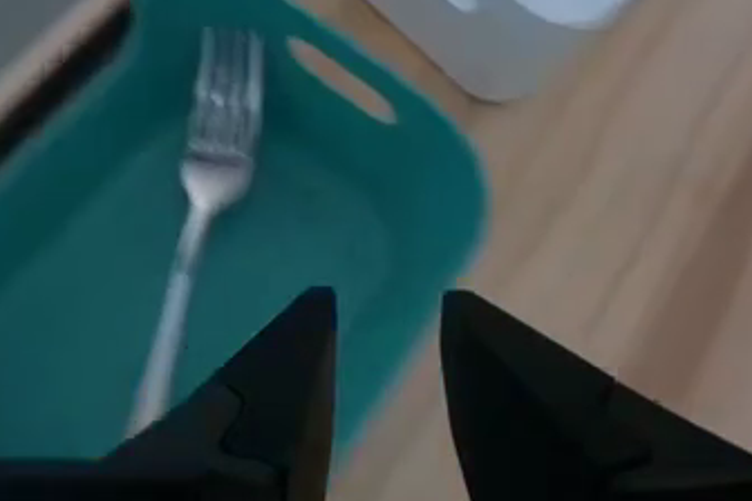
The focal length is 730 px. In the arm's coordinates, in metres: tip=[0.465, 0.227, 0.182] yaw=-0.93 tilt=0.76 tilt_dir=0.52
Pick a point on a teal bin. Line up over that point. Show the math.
Teal bin: at (63, 332)
Spot straight below the gripper: (312, 440)
Gap right in the image: about -0.095 m
Gap up in the image: about 0.038 m
Image right, in the arm's axes = (cos(yaw), sin(yaw)) = (cos(-0.93), sin(-0.93)) = (0.598, -0.802)
Image up, in the arm's axes = (-sin(yaw), cos(yaw)) = (0.802, 0.598)
Move = gap right * image right + gap up * image up = -0.095 * (0.598, -0.802) + 0.038 * (0.802, 0.598) = (-0.026, 0.099) m
Target = tip + move = (0.465, 0.227) + (-0.026, 0.099) = (0.439, 0.326) m
Distance to move = sqrt((-0.026)^2 + 0.099^2) = 0.102 m
Lined up before the move (within 0.02 m)? 0.102 >= 0.02, so no
